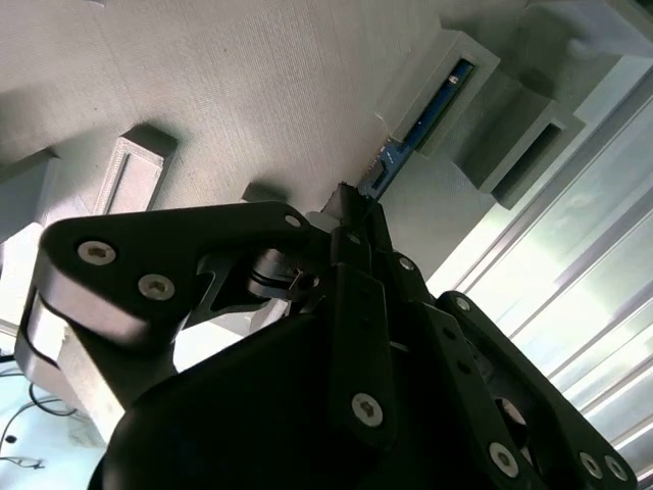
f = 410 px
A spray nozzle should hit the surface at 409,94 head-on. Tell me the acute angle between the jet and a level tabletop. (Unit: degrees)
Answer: 2
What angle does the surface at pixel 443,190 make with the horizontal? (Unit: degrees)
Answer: 0
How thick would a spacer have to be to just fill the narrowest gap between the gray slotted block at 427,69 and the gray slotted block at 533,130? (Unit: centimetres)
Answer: 2.0
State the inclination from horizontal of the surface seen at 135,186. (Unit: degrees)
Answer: 1
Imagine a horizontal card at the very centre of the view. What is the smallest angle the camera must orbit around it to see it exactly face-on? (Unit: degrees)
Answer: 32
